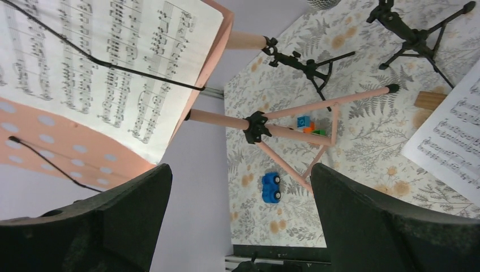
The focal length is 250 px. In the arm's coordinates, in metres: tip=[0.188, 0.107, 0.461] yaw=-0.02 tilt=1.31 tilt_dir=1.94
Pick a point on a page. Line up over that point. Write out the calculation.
Page: pixel (150, 36)
Going straight down, the gripper lands at: (469, 186)
Gap right in the picture ≈ -0.090 m
Gap up in the picture ≈ 0.130 m
Picture right, in the arm's axes = (cos(yaw), sin(yaw)) = (cos(-0.02), sin(-0.02)) = (1.000, -0.020)
Picture up, in the arm's axes = (-sin(yaw), cos(yaw)) = (0.020, 1.000)
Move = gap right * picture right + gap up * picture up = -0.090 * (1.000, -0.020) + 0.130 * (0.020, 1.000) = (-0.087, 0.132) m
Target = tip + move = (0.188, 0.107) + (-0.087, 0.132) = (0.101, 0.239) m
Length of the move = sqrt((-0.087)^2 + 0.132^2) = 0.158 m
Already lined up (within 0.02 m)? 0.158 >= 0.02, so no
